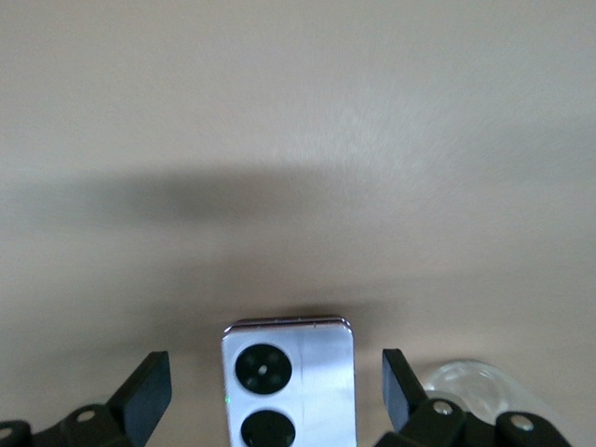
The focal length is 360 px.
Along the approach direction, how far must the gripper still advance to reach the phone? 4 cm
